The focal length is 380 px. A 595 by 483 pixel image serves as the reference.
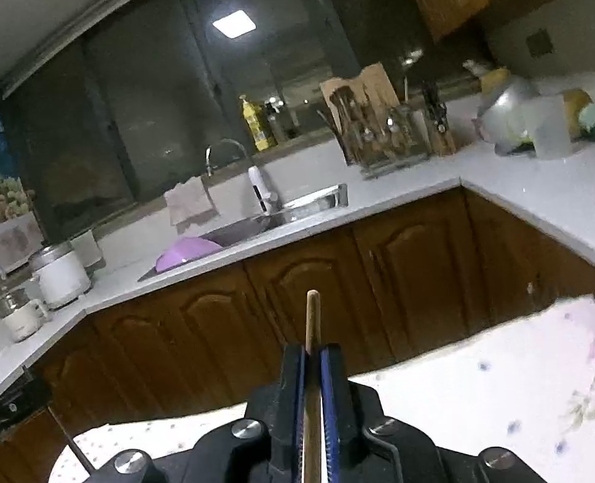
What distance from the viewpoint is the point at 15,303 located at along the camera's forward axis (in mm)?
1206

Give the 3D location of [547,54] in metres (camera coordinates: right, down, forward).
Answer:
(0.905, -0.699, 1.037)

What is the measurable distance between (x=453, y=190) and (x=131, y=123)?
1638 millimetres

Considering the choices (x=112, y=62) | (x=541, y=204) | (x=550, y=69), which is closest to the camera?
(x=541, y=204)

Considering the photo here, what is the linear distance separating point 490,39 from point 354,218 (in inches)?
47.30

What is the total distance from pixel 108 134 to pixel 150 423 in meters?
1.81

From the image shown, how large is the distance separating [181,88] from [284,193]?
2.591ft

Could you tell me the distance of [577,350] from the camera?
0.30 metres

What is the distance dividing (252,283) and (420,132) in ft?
2.90

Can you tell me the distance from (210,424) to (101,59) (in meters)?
2.08

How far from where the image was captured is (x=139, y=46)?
1718 millimetres

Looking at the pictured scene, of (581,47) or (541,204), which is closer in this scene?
(541,204)

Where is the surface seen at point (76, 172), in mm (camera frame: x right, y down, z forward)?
(-1296, -417, 1930)

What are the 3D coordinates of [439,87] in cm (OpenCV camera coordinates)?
(63.1, -69.7, 151.7)

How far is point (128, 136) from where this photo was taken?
6.081 feet

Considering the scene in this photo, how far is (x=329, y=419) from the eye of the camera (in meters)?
0.08

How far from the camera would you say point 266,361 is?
4.214 feet

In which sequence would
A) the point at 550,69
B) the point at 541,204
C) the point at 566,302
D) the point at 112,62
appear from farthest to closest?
the point at 112,62 > the point at 550,69 > the point at 541,204 > the point at 566,302

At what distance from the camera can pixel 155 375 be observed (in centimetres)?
136.6

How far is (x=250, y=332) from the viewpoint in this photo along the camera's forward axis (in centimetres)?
125.2

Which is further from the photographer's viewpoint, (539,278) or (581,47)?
(581,47)

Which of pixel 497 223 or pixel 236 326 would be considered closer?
pixel 497 223

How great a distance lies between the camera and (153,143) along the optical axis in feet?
6.05
